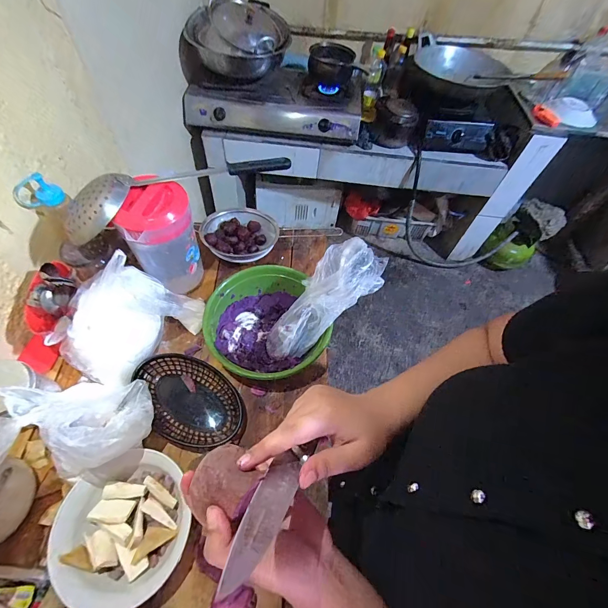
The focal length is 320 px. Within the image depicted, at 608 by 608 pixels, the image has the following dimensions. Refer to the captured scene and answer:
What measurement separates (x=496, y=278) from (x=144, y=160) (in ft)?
6.210

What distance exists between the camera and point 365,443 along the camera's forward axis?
277 mm

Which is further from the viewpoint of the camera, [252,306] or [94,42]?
[94,42]

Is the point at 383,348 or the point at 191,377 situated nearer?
the point at 191,377

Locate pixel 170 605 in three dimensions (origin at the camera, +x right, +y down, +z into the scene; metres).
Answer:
(-0.184, 0.415, 0.441)

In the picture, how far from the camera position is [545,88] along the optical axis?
1395 mm

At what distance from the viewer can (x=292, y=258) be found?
0.794m

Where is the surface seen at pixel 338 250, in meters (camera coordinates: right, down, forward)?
(0.068, -0.103, 0.619)

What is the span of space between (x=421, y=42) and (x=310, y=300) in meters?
1.447

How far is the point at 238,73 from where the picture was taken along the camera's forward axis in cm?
115.8

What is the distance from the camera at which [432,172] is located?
1404 millimetres

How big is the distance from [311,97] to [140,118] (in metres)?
0.681

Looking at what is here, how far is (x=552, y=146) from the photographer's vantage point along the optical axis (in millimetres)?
1346

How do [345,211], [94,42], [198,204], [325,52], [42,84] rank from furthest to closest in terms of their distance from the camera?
[345,211] → [198,204] → [325,52] → [94,42] → [42,84]

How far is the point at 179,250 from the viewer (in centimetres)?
61.6

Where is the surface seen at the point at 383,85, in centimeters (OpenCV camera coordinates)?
(33.4, -92.1, 135.0)

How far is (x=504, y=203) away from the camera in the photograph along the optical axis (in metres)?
1.575

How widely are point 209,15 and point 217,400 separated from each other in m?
1.262

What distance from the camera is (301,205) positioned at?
67.50 inches

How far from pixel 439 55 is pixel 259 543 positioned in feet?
6.351

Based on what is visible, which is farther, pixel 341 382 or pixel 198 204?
pixel 198 204

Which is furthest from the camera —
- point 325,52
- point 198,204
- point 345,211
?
point 345,211

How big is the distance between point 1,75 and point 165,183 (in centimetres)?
30.9
